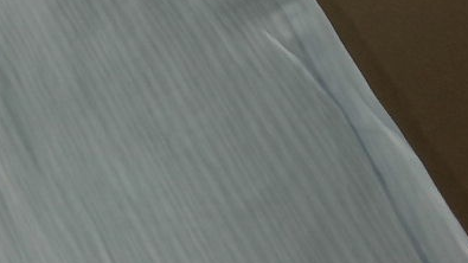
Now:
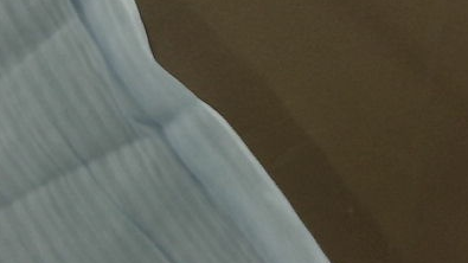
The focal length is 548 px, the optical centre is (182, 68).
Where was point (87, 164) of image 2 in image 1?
out of view
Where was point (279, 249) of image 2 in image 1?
out of view
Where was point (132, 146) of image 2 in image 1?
out of view
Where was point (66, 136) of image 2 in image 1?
out of view
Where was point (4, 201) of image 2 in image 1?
out of view
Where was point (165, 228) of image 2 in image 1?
out of view
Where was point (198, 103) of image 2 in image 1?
out of view
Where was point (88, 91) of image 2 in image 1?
out of view
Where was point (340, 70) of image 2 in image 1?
out of view
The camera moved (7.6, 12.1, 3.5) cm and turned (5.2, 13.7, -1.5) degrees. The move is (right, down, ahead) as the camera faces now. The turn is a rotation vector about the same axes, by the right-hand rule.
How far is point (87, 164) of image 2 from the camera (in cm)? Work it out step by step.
In image 1: out of view, so can't triangulate
Estimated depth: about 16.9 cm
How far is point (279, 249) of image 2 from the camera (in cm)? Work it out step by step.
In image 1: out of view, so can't triangulate
Estimated depth: about 16.4 cm
